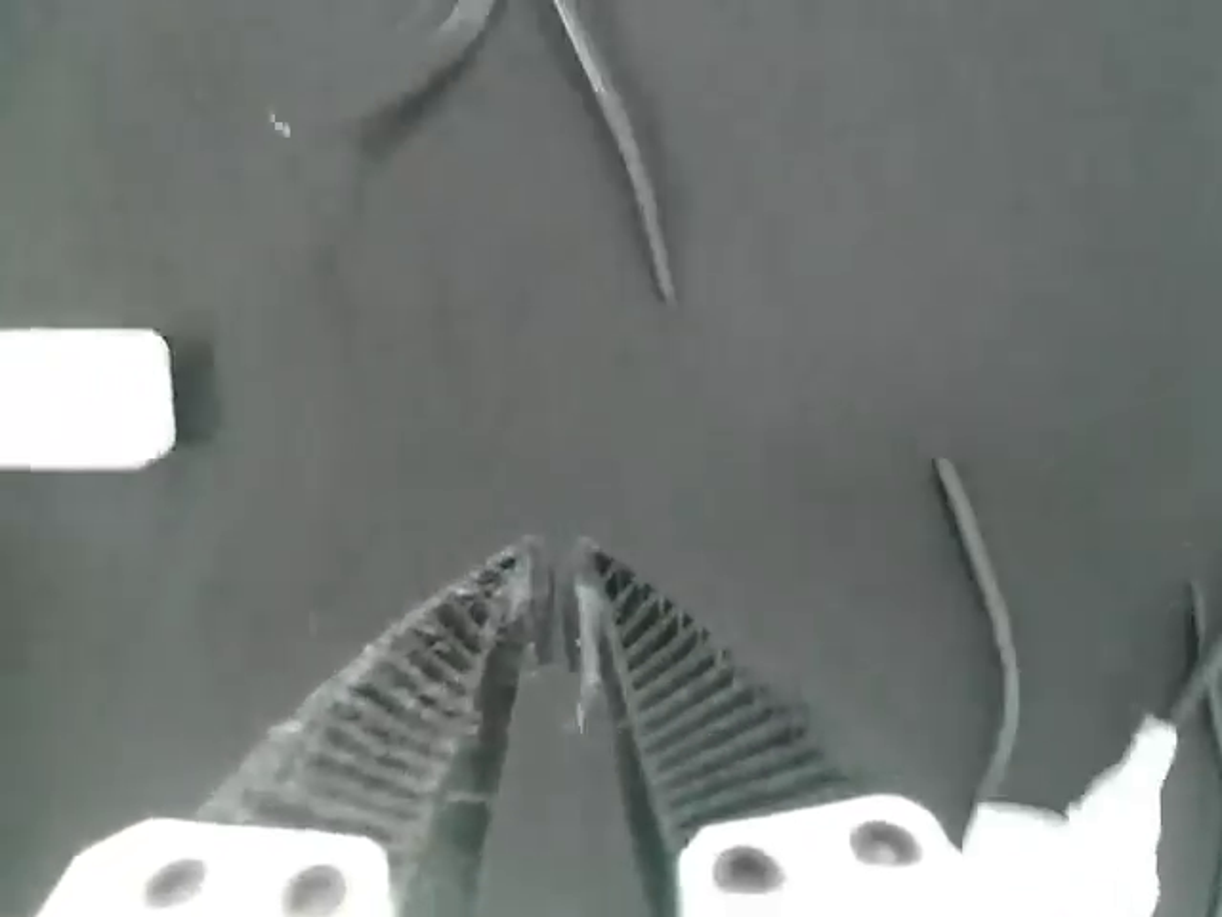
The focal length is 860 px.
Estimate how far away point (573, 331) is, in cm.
25.0
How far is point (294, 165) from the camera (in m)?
0.233
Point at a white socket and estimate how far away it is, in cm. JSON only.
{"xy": [81, 398], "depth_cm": 23.7}
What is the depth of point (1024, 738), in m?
0.294
